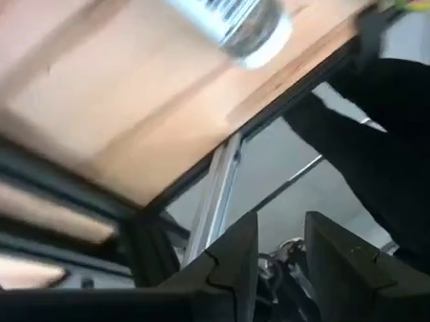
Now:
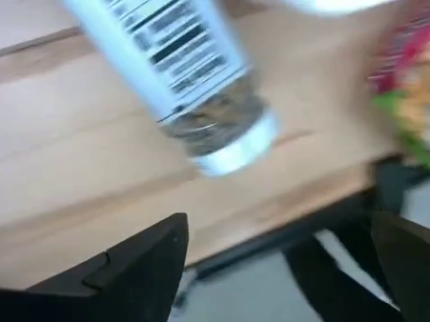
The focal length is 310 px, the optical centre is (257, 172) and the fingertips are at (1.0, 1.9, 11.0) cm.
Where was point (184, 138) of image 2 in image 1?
[232, 49]
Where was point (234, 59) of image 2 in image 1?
out of view
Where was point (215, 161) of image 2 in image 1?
[250, 61]
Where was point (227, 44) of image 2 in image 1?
out of view
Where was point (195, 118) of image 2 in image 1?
[239, 34]
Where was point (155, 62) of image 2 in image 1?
[210, 3]
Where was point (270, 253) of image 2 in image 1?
[280, 112]
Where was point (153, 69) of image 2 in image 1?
[209, 8]
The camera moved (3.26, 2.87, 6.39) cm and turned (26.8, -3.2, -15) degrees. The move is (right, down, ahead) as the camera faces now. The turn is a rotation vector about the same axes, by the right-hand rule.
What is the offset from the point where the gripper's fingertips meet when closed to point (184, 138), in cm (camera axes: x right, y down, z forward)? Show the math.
Same point in image 1: (232, 49)
Lens distortion: small
Without the rotation = (232, 49) rotated by (-26.8, 3.2, 15) degrees = (263, 199)
Parallax in x = 263 - 184 = 79 px
Pixels from centre = 263 - 257 = 6 px
Depth = (focal length * move right - pixels from centre * move ahead) / parallax = (310 * 3.26 - 6 * 6.39) / 79 = (1010.6 - 38.34) / 79 = 972.26 / 79 = 12.3 cm
Right of the camera = (x - centre x) * depth / focal length = (184 - 257) * 12.3 / 310 = -2.9 cm
Down from the camera = (y - centre y) * depth / focal length = (138 - 172) * 12.3 / 310 = -1.3 cm
Offset = (right, down, depth) - fingertips = (-2.9, -1.3, 12.3) - (1.0, 1.9, 11.0) = (-3.9, -3.2, 1.3) cm
Between the fingers? no
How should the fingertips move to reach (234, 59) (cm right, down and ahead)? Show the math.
Same point in image 1: out of view, so can't triangulate
Estimated depth: about 11.3 cm
Right of the camera = (x - centre x) * depth / focal length = (234 - 257) * 11.3 / 310 = -0.8 cm
Down from the camera = (y - centre y) * depth / focal length = (59 - 172) * 11.3 / 310 = -4.1 cm
Offset = (right, down, depth) - fingertips = (-0.8, -4.1, 11.3) - (1.0, 1.9, 11.0) = (-1.8, -6.0, 0.3) cm
Between the fingers? no
